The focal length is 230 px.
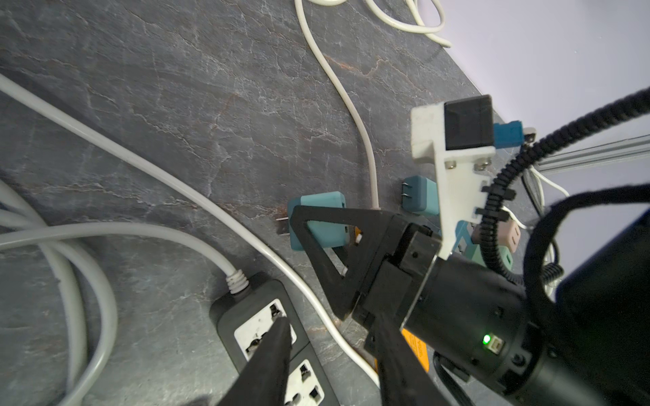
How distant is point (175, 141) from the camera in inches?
6.63

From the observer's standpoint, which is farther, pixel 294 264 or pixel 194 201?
pixel 294 264

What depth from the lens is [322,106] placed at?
0.810ft

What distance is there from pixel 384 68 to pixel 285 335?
0.328 metres

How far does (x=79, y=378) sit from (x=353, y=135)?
0.272 metres

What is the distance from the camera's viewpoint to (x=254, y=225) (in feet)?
0.629

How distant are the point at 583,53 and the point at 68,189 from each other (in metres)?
0.708

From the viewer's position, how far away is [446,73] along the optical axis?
1.336ft

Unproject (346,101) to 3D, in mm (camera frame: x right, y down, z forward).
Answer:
(20, -105, 261)

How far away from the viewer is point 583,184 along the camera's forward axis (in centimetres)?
60.6

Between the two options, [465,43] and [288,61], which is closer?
[288,61]

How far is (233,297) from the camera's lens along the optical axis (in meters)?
0.159

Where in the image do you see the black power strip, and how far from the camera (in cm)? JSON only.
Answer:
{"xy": [253, 316], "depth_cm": 15.4}

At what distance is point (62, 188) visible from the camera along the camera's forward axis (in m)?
0.135

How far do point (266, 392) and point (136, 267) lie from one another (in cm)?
13.9

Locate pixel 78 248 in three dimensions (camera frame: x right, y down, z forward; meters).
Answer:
(-0.140, 0.026, 0.127)

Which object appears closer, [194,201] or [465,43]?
[194,201]

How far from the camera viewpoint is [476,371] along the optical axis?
0.114 meters
